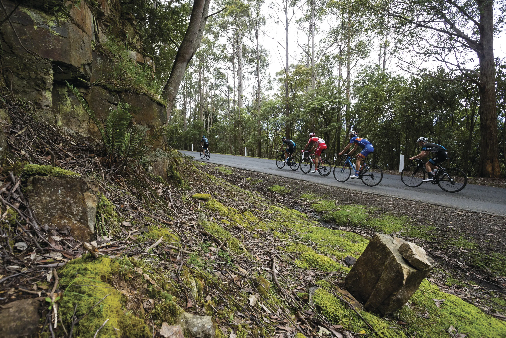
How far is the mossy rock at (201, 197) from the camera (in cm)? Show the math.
Opposite edges: (192, 196), (211, 197)
Physical size ≈ 33.4 cm
Apparent size = √((211 - 192)² + (197 - 196)²) = 19 px
Focal length ≈ 230 px
Distance from the camera = focal length · physical size / apparent size = 230 · 33.4 / 19 = 404.3 cm
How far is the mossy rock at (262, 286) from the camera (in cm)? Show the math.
Opposite edges: (256, 277), (268, 296)
Physical size ≈ 22.2 cm
Apparent size = √((268 - 256)² + (296 - 277)²) = 22 px
Distance from the camera = focal length · physical size / apparent size = 230 · 22.2 / 22 = 232.1 cm
